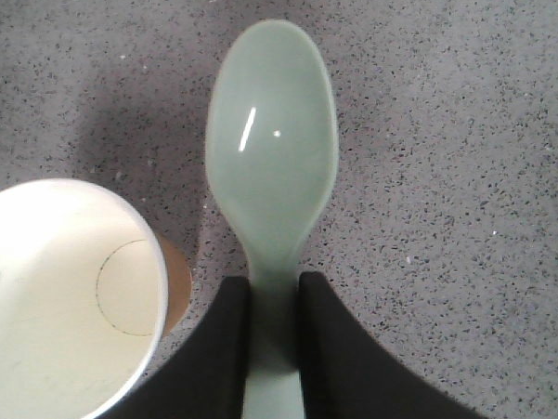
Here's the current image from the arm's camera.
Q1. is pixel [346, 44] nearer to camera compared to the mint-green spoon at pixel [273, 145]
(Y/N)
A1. N

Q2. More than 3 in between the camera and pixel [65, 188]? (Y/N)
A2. Y

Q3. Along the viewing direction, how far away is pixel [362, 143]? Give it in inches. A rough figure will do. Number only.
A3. 12

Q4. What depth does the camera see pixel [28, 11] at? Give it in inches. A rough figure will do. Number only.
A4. 12

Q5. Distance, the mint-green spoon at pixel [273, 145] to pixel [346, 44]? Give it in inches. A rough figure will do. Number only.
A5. 8

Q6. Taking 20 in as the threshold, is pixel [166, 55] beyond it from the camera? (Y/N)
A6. N

